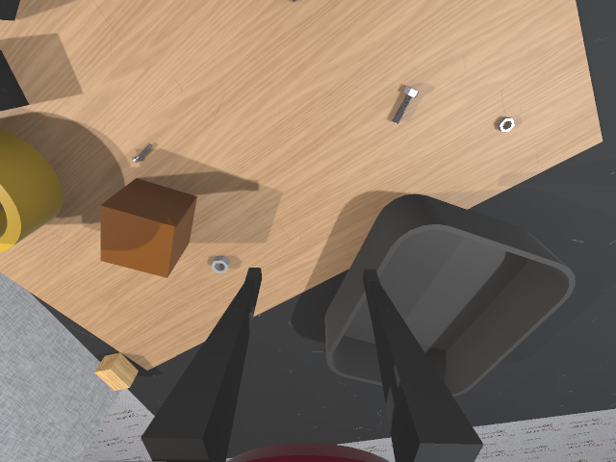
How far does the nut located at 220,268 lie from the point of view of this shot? 322 millimetres
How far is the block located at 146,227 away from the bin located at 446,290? 296 millimetres
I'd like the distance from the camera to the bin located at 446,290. 334 millimetres
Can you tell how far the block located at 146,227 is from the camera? 239 millimetres
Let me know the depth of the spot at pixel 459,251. 307 millimetres
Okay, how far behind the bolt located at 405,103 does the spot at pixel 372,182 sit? 41 millimetres
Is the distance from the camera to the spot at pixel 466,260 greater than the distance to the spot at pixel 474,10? Yes
